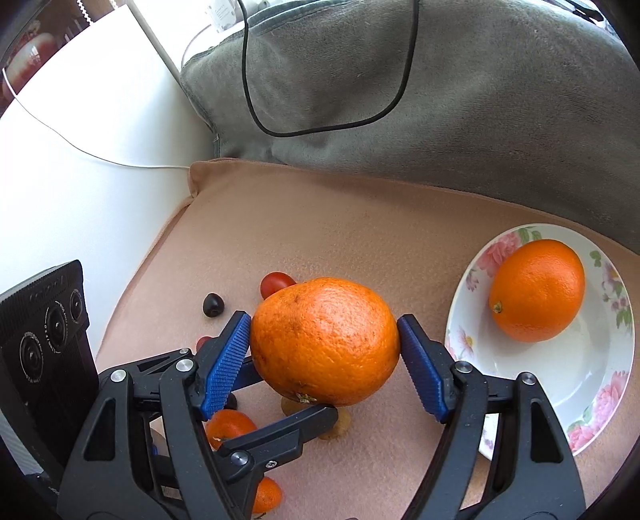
In the real scene, the peach cloth at <320, 224> and the grey blanket at <480, 120> are separated by 17.5cm, point to point.
In the real scene, point <472, 162> and point <162, 311> are separated by 36.5cm, point to point.
In the real scene, point <340, 385> and point <506, 202> are separated by 20.1cm, point to point.
In the real scene, point <480, 154> and point <311, 237> are separated by 17.0cm, point to point.
Point <506, 202> sits 17.0cm from the camera.
The z-distance from the camera to point <413, 105> is 14.8cm.
